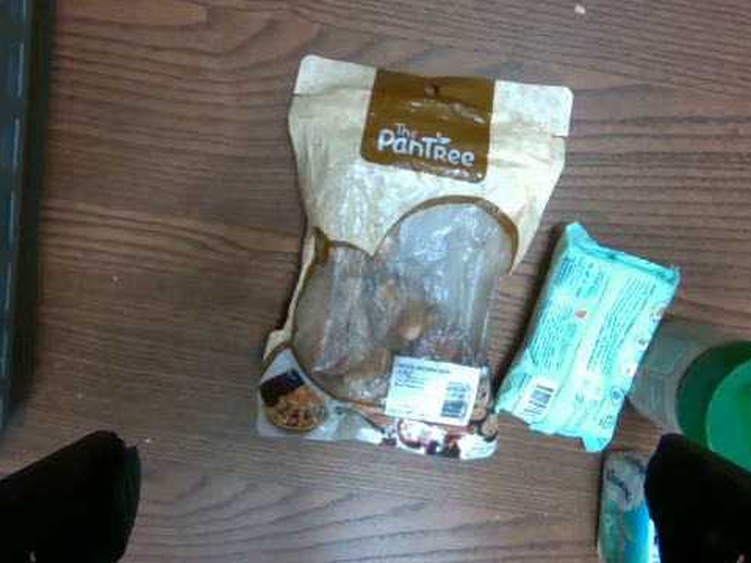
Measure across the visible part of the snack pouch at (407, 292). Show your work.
True size ≈ 21.4 cm
Edge pixels: (388, 443), (434, 78)
Size in the image = √((434 - 388)² + (443 - 78)²) = 368 px
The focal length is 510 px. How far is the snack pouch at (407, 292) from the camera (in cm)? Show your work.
Depth = focal length × true size / size in the image = 510 × 21.4 / 368 = 29.7 cm
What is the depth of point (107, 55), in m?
0.294
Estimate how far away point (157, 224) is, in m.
0.306
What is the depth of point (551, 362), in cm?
29.8
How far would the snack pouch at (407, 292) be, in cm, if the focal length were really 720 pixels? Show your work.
Depth = focal length × true size / size in the image = 720 × 21.4 / 368 = 41.9 cm
